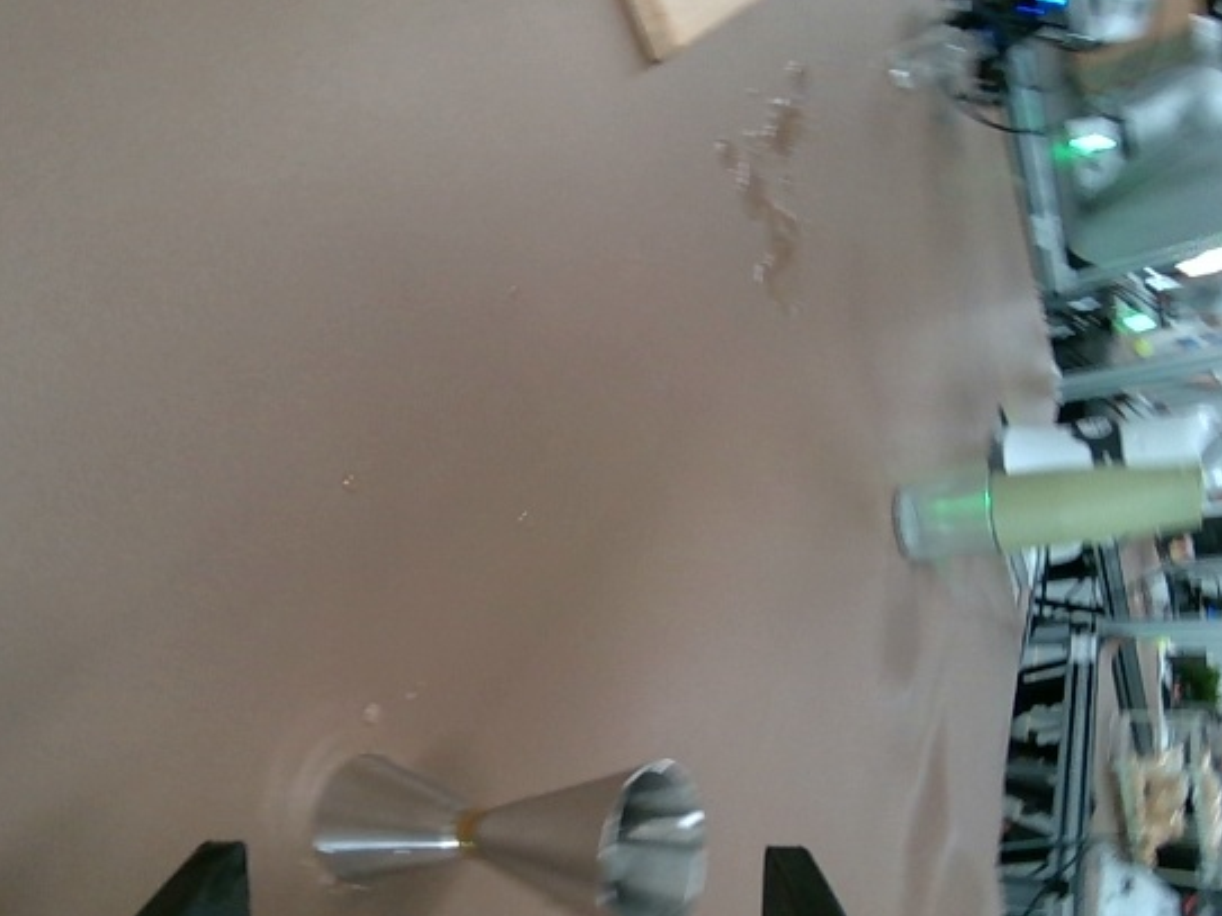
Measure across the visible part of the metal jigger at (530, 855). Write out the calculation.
True size ≈ 12.5 cm
Opposite edges: (313, 852), (704, 858)
Apparent size = sqrt((704 - 313)^2 + (858 - 852)^2) = 391 px
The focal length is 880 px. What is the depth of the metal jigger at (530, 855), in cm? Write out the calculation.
Distance from the camera = focal length * true size / apparent size = 880 * 12.5 / 391 = 28.1 cm
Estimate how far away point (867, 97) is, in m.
0.868
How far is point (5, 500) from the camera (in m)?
0.215
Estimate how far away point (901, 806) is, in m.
0.736
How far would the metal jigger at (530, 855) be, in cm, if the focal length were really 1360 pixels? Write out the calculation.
Distance from the camera = focal length * true size / apparent size = 1360 * 12.5 / 391 = 43.5 cm
